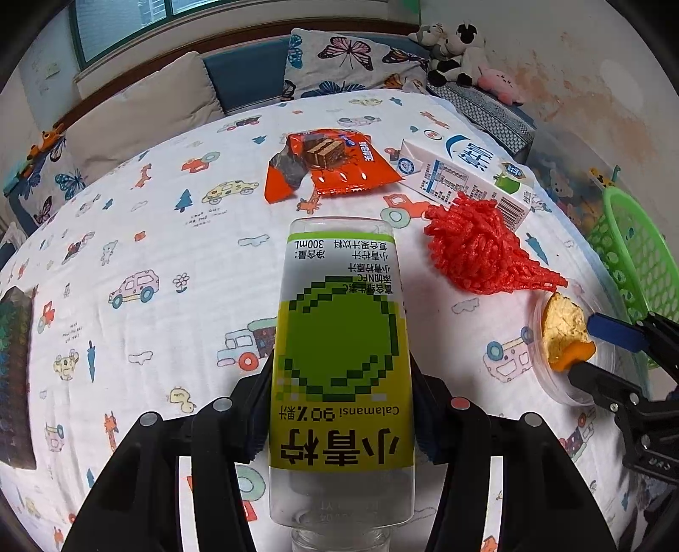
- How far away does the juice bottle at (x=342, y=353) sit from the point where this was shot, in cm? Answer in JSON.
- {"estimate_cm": 9.0}
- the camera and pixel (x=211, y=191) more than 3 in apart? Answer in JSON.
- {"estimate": true}
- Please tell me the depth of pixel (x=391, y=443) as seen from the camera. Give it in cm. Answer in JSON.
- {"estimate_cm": 7.4}
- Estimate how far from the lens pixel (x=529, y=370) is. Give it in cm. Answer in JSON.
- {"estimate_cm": 12.7}
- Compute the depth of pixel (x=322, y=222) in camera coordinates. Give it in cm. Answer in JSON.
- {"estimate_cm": 12.0}
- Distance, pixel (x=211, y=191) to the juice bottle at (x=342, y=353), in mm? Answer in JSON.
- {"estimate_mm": 194}
